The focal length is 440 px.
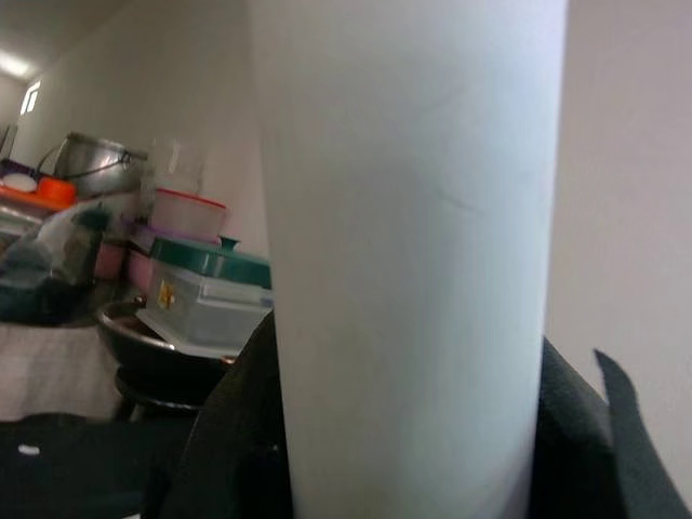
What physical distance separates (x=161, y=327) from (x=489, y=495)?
2.877 feet

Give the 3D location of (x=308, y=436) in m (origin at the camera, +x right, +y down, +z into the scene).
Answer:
(-0.006, 0.025, 0.060)

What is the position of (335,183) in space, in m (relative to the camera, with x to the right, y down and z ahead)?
(-0.002, -0.010, 0.058)

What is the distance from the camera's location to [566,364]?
0.07 meters

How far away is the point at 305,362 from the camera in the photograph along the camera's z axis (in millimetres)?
60

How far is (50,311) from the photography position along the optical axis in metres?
0.92

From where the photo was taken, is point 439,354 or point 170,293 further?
point 170,293

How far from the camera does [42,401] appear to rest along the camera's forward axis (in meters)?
0.91

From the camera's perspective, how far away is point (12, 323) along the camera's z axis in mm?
872

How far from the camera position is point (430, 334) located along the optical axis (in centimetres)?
5.7

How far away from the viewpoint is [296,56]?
5.7cm

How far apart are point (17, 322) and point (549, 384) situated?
3.530 feet

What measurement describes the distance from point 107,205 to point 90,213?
1.75 inches

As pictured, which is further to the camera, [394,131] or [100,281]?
[100,281]

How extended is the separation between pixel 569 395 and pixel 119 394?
3.158ft

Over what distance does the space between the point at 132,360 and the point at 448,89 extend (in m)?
0.87

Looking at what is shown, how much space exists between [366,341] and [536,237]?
27mm

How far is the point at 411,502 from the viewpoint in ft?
0.18

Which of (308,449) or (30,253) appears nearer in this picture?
(308,449)

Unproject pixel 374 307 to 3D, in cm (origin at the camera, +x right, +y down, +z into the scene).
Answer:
(0.3, 0.7, 5.8)

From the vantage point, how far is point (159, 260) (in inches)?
34.63
